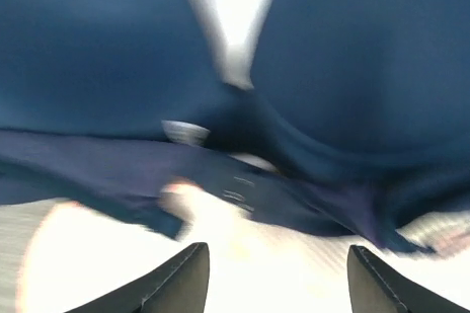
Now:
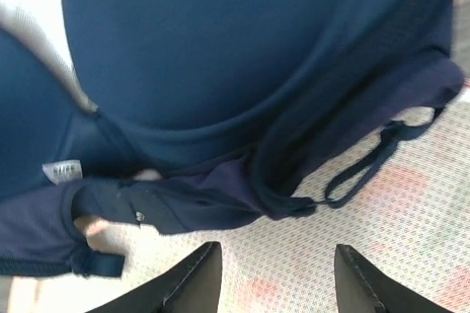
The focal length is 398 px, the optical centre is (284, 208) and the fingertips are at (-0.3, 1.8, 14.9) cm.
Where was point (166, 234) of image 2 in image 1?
[251, 220]
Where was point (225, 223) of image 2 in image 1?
[313, 229]
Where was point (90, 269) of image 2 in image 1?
[155, 225]
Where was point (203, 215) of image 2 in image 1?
[300, 217]
